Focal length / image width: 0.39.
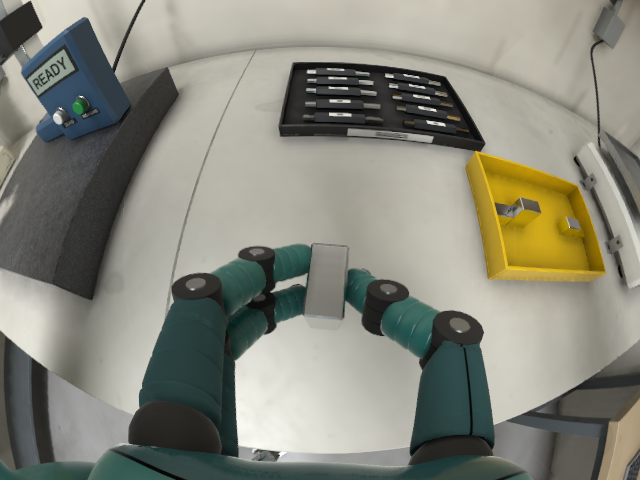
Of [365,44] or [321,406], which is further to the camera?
[365,44]

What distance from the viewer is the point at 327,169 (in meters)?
0.291

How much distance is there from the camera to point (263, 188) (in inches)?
11.01

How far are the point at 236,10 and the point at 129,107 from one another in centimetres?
32.8

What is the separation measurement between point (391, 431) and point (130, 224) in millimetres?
375

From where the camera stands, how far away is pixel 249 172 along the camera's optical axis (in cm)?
29.0

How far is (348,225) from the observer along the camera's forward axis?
260mm

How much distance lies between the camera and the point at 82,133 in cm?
24.2

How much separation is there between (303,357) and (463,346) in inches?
6.55

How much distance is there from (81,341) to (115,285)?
0.314 ft

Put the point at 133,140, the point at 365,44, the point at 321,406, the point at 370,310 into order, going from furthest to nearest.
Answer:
the point at 365,44 > the point at 133,140 > the point at 321,406 > the point at 370,310

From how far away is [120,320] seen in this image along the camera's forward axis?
0.210m

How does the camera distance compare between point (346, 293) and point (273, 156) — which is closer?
point (346, 293)

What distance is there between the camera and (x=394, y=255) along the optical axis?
246 mm

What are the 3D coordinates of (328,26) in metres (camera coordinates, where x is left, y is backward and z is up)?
(-0.019, -0.411, 0.468)

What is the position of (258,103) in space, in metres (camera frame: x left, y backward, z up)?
(0.098, -0.353, 0.218)

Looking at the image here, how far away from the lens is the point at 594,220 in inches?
10.67

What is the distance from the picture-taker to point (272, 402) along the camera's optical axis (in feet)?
0.612

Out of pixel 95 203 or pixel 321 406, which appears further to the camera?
pixel 95 203

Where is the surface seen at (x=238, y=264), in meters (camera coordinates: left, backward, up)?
(0.031, -0.092, -0.009)

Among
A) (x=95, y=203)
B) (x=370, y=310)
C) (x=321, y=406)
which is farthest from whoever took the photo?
(x=95, y=203)

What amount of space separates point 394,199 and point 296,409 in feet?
0.780

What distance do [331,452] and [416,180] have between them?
0.306 m
